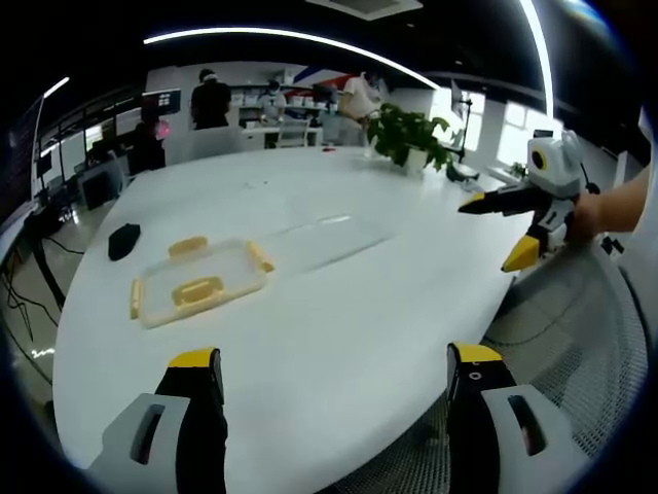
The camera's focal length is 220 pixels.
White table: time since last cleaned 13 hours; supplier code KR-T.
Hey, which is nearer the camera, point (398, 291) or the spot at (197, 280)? the spot at (197, 280)
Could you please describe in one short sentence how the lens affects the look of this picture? The picture has strong wide-angle distortion, with straight edges bending and dark corners.
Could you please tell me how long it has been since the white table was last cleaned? 13 hours
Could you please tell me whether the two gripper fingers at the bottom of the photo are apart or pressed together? They are apart.
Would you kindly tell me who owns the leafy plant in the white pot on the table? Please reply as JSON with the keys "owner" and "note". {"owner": null, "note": "The photo can't show who owns the plant."}
